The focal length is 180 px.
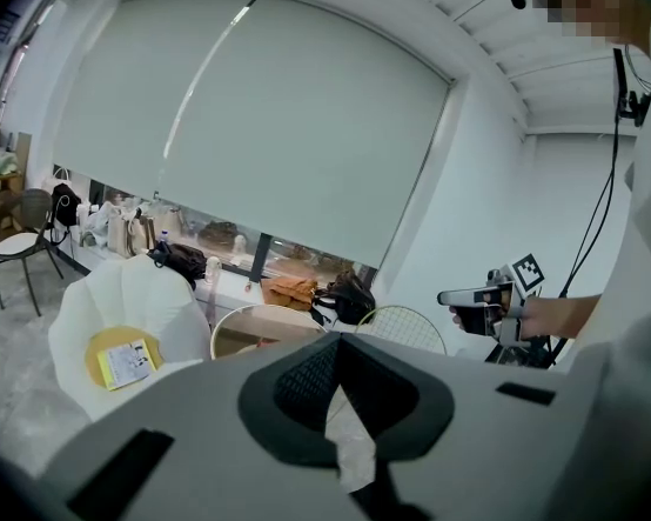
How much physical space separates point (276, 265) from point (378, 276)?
804 millimetres

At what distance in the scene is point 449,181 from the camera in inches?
38.42

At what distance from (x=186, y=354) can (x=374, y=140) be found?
1.55m

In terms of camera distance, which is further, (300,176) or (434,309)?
(434,309)

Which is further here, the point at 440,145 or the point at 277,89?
the point at 440,145

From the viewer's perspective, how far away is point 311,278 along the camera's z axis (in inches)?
58.29

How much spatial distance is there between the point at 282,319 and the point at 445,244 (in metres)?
1.22

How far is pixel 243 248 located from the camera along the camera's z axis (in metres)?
1.45

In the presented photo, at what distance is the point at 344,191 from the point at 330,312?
2.727 feet

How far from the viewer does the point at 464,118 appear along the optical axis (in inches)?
32.87

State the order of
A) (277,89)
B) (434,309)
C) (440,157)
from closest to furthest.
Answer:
(277,89), (440,157), (434,309)

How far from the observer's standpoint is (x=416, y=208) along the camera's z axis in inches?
44.19

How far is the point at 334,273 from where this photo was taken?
1526 mm

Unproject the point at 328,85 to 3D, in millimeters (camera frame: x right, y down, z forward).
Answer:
(1, -1094, 818)

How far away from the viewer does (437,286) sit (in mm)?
1218

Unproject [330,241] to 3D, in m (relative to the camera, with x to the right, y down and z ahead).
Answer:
(0.035, -0.126, 1.180)

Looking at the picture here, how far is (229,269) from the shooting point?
1.22 metres
